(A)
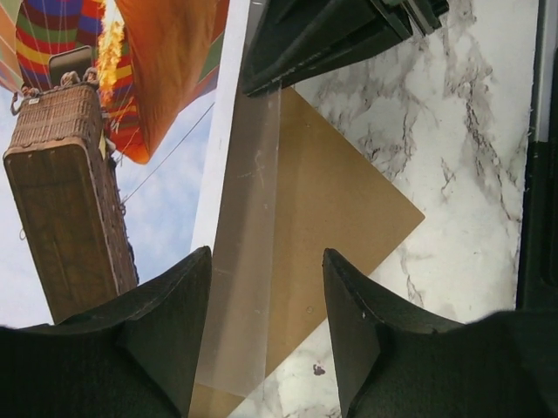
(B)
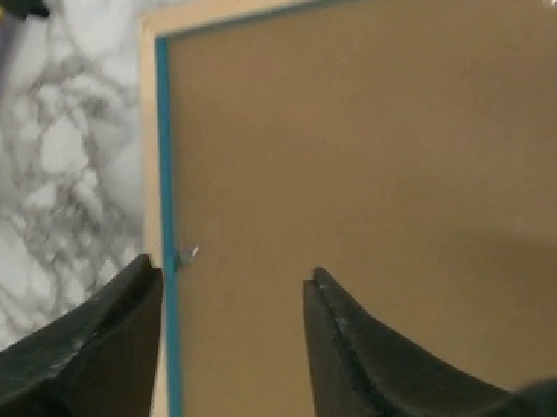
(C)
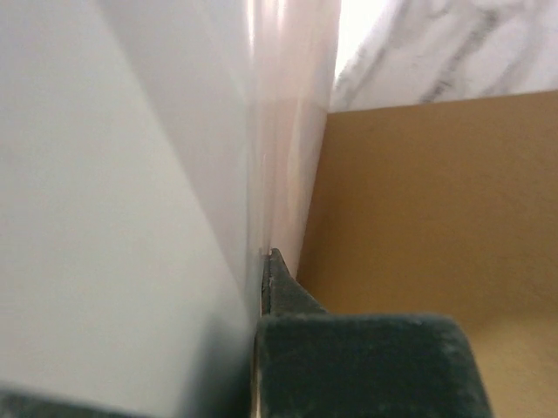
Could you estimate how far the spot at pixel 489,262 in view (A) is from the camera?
Its depth is about 26.0 centimeters.

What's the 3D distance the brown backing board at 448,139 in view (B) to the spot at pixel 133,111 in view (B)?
Looks like 20.2 centimeters.

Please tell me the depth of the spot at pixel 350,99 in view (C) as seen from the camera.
It's 29.6 centimeters away.

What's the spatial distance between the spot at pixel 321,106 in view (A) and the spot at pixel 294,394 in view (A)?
Estimated: 22.3 centimeters.

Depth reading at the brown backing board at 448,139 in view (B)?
That's 22.6 centimeters.

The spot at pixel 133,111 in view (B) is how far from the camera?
Looks like 35.6 centimeters.

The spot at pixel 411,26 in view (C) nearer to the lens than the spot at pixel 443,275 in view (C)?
No.

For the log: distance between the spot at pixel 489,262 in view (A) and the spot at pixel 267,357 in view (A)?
Looks like 18.4 centimeters.

